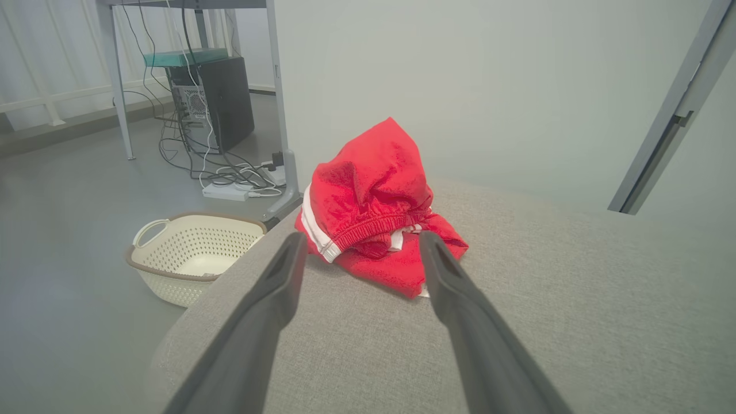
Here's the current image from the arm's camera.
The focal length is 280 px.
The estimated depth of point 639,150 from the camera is 0.621 meters.
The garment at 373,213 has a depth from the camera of 0.288 meters.
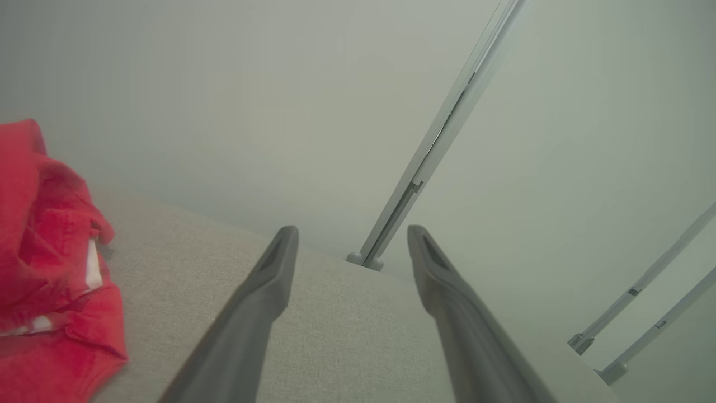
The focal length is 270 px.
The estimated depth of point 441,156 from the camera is 0.704 meters.
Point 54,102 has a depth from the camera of 0.539 meters.
